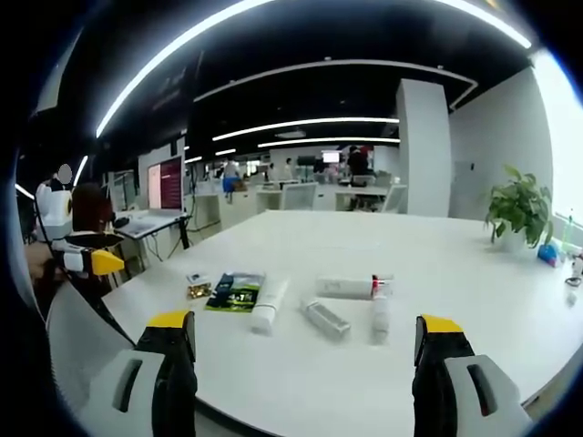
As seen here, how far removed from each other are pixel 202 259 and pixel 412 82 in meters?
3.48

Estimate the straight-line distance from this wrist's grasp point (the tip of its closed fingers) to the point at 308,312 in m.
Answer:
0.22

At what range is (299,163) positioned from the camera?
4.86m

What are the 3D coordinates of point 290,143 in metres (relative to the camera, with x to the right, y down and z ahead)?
(-0.326, -2.367, 5.048)

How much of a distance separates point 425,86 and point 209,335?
3.65m

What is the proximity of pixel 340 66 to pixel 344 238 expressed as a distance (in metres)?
3.06

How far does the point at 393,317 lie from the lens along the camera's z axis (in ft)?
1.01

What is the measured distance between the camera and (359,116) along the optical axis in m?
4.15

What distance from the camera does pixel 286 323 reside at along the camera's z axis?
31.8 cm

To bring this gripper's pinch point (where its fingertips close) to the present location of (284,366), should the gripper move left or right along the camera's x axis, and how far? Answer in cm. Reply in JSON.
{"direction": "left", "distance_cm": 3.6}

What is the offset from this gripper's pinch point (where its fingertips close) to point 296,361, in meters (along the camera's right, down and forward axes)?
(-0.019, 0.141, 0.107)

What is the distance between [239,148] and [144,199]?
9.749 ft

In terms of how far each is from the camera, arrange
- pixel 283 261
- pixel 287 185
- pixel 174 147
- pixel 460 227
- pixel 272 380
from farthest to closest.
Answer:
pixel 287 185 > pixel 460 227 > pixel 174 147 > pixel 283 261 > pixel 272 380

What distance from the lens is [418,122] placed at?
217.6cm

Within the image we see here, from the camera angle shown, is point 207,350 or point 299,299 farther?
point 299,299

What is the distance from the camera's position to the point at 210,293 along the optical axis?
15.85 inches

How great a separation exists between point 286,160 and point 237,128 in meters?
1.68

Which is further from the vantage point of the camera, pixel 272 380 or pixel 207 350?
pixel 207 350

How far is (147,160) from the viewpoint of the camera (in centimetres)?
315.2

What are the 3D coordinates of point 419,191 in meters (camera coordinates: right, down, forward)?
(1.724, -0.534, 2.433)

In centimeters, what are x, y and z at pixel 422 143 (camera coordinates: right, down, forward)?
(176.4, -124.2, 224.3)

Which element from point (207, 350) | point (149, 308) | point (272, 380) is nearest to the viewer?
point (272, 380)

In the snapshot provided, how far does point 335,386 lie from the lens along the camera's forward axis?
0.19m

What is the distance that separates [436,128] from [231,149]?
5.02 m

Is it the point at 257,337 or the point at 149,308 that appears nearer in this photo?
the point at 257,337

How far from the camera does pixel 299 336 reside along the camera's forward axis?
288mm

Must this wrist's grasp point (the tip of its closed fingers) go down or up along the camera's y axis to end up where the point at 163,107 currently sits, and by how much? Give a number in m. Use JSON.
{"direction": "up", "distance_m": 0.528}
